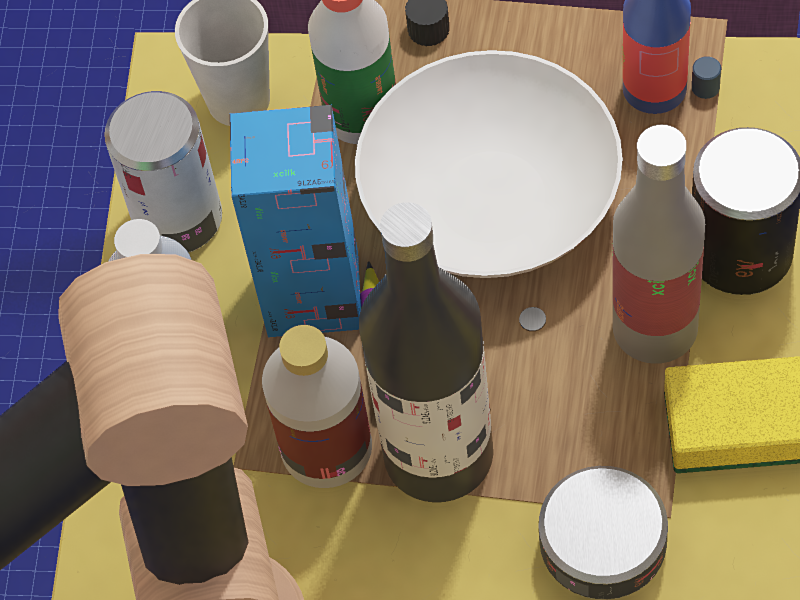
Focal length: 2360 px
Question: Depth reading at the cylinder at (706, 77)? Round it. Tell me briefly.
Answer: The distance between the lens and the cylinder at (706, 77) is 1.7 m.

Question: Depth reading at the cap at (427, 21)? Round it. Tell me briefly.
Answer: The distance between the lens and the cap at (427, 21) is 1.8 m.

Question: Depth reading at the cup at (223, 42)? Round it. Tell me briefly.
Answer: The distance between the lens and the cup at (223, 42) is 1.8 m.

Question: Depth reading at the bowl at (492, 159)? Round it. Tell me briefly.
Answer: The distance between the lens and the bowl at (492, 159) is 1.7 m.

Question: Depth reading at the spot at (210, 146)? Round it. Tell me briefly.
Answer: The distance between the lens and the spot at (210, 146) is 1.8 m.

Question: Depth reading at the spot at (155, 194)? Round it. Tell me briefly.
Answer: The distance between the lens and the spot at (155, 194) is 1.6 m.

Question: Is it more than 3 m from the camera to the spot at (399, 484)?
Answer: No

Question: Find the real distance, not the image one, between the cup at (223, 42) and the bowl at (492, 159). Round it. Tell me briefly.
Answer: The bowl at (492, 159) lies at a distance from the cup at (223, 42) of about 0.2 m.

